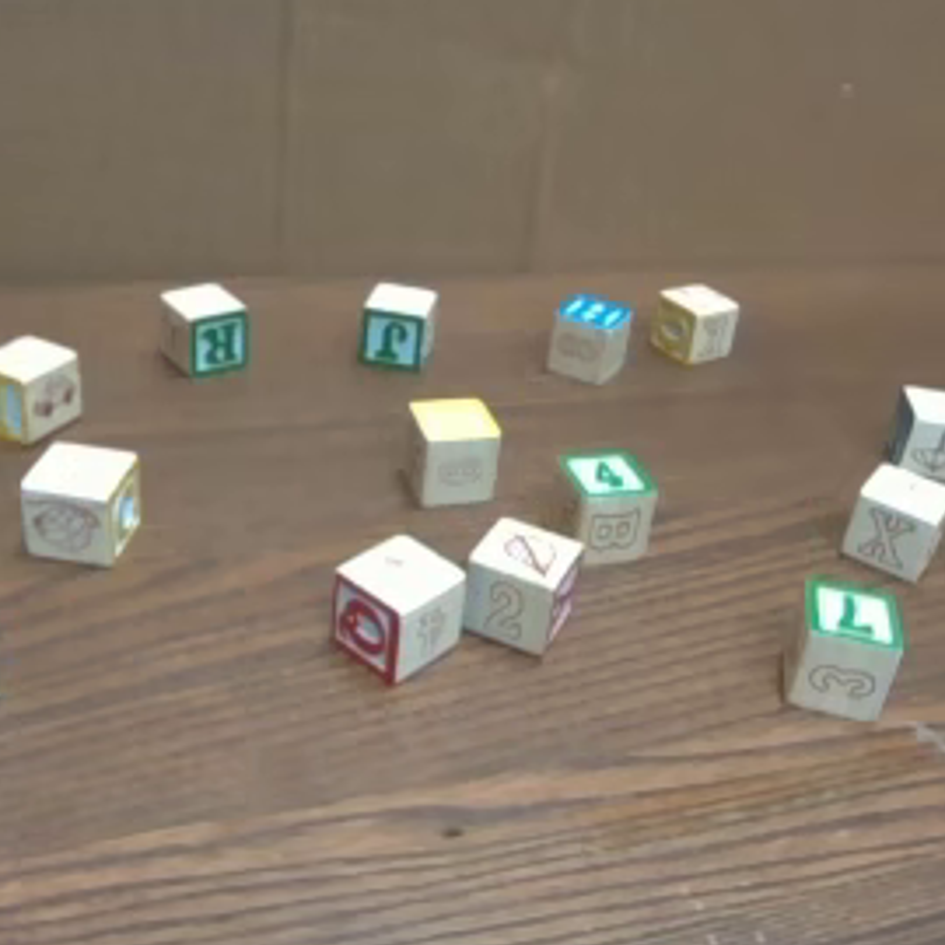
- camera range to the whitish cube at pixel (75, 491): 37.6 cm
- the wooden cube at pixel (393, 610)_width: 4.4 cm
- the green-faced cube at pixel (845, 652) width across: 3.1 cm
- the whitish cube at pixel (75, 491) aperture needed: 3.9 cm
